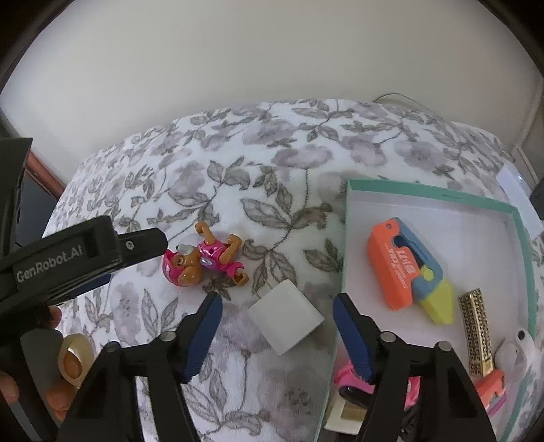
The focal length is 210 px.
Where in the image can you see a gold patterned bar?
(476, 330)

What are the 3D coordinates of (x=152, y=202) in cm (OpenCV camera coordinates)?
(-17.6, -5.4, 26.0)

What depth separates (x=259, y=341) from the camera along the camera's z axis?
6.31 inches

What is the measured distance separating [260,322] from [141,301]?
15.4 cm

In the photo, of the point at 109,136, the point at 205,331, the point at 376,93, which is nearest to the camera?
the point at 205,331

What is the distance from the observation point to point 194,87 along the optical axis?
12.78 inches

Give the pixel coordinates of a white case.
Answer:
(513, 350)

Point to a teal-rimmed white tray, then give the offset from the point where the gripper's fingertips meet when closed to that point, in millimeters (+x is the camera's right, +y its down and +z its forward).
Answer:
(425, 194), offset (145, -81, 33)

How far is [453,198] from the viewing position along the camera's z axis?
152mm

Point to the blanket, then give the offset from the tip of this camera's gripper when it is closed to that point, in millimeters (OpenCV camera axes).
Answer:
[272, 163], offset (-5, -128, 112)

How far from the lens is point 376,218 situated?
181mm

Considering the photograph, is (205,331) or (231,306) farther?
(231,306)

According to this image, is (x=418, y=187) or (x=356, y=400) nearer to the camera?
(x=356, y=400)

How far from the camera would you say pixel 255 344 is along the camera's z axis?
159 mm

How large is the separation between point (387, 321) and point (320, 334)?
5.6 centimetres

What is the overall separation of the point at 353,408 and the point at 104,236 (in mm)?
171

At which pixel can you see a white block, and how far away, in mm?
(286, 316), 140 mm

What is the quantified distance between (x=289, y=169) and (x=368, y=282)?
0.144 meters

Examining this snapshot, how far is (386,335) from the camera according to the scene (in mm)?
72

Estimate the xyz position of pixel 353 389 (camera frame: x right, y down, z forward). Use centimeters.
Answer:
(4.6, 8.9, 9.4)

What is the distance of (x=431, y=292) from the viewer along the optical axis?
12.8 centimetres

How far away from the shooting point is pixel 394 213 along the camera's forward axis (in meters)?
0.179
